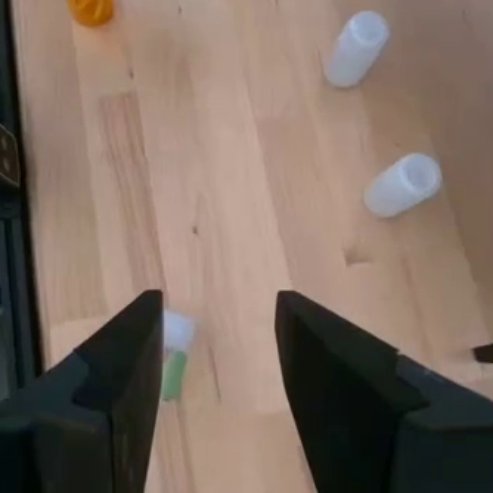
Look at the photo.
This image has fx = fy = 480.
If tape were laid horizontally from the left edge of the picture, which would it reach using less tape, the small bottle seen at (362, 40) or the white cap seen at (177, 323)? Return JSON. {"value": "the white cap"}
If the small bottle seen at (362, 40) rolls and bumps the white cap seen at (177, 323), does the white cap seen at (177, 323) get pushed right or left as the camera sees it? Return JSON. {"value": "left"}
